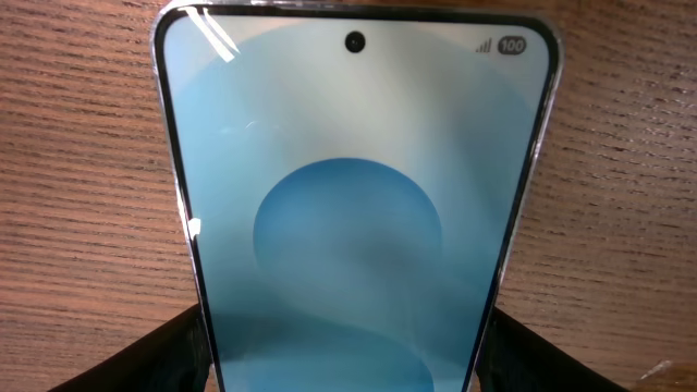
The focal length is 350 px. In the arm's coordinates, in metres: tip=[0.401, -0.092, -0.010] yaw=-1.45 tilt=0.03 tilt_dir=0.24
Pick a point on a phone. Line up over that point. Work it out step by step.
Phone: at (356, 113)
Spot straight below the gripper: (345, 321)
Error right in the image: about 0.002 m
Error up in the image: about 0.057 m
Image right, in the arm's axes = (cos(yaw), sin(yaw)) = (cos(-1.45), sin(-1.45)) = (0.121, -0.993)
Image up, in the arm's axes = (-sin(yaw), cos(yaw)) = (0.993, 0.121)
Move = error right * image right + error up * image up = 0.002 * (0.121, -0.993) + 0.057 * (0.993, 0.121) = (0.057, 0.005) m
Goal = tip + move = (0.401, -0.092) + (0.057, 0.005) = (0.458, -0.087) m
Distance to move = sqrt(0.057^2 + 0.005^2) = 0.057 m
Already lined up (within 0.02 m)? 0.057 >= 0.02, so no
